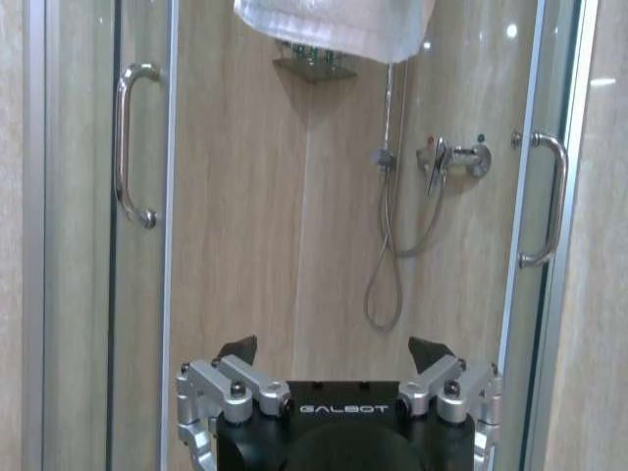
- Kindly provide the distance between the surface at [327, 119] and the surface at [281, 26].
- 598 millimeters or so.
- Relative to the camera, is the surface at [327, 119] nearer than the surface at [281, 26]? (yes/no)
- no
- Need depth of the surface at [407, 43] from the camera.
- About 301 millimeters.
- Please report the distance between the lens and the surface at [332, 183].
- Maybe 880 millimeters.
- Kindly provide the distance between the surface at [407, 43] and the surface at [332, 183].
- It comes to 582 millimeters.
